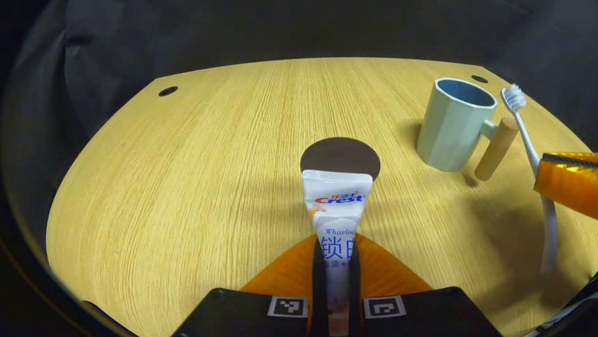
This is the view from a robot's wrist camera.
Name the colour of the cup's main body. The cup's main body is a pale blue-green.
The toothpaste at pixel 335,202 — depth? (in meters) 0.130 m
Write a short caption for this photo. A gripper holds a tube of toothpaste over a wooden table with a cup and a toothbrush nearby.
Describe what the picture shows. A gripper with orange parts and square black-and-white markers is at a Crest toothpaste tube above a light wooden table, with a pale cup and a white toothbrush on the right and dark fabric behind.
